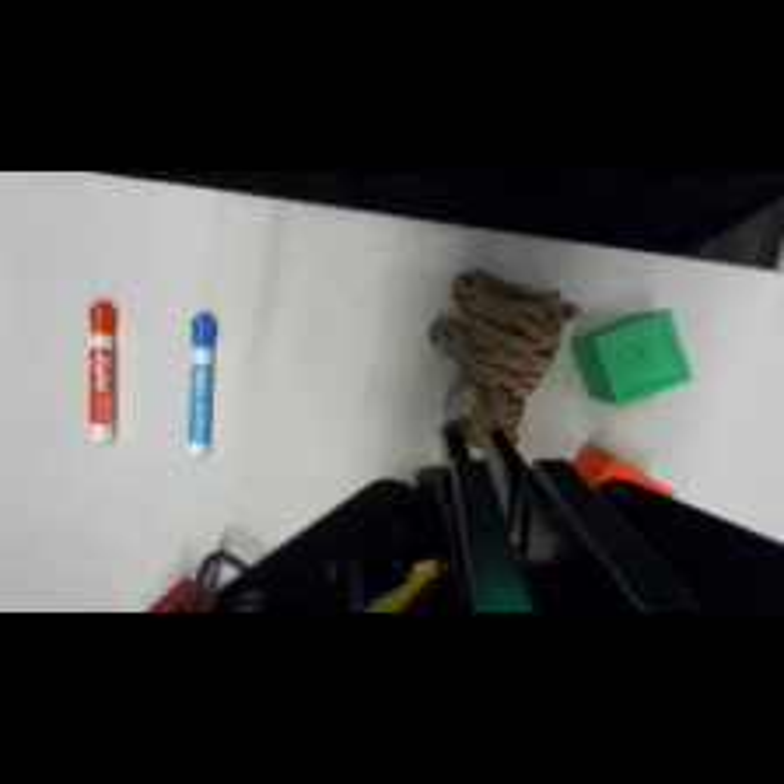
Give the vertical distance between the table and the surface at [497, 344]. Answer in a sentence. It's 5 cm up.
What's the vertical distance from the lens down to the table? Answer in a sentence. It's 38 cm up.
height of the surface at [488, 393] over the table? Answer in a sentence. It's 4 cm up.
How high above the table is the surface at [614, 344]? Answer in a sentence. It's 5 cm up.
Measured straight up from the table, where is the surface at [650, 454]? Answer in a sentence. Its height is 0 cm.
